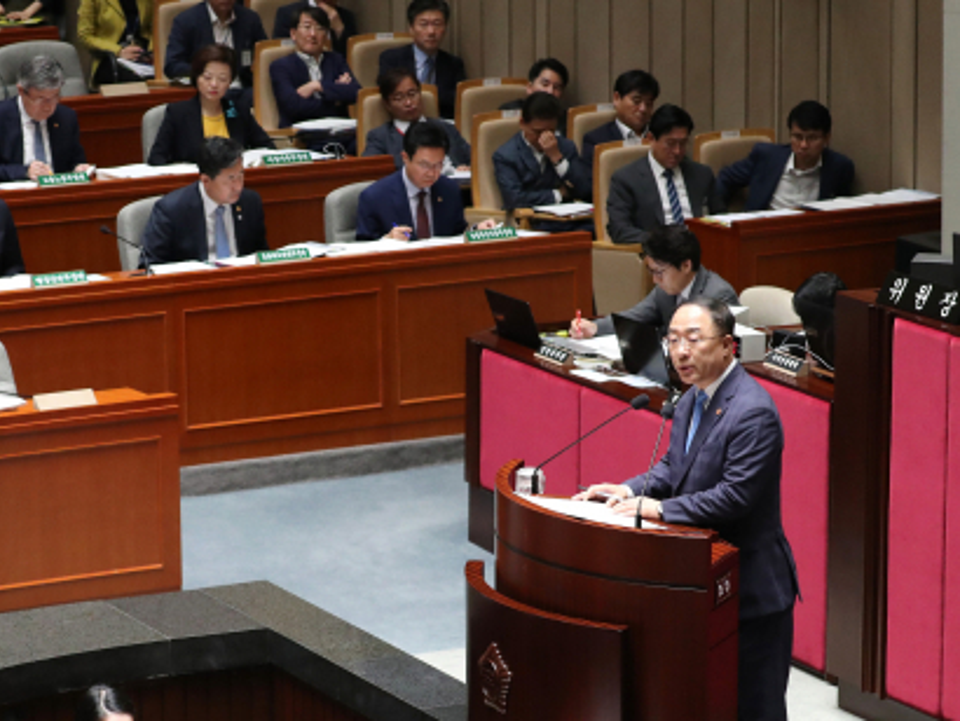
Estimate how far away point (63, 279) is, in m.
12.391
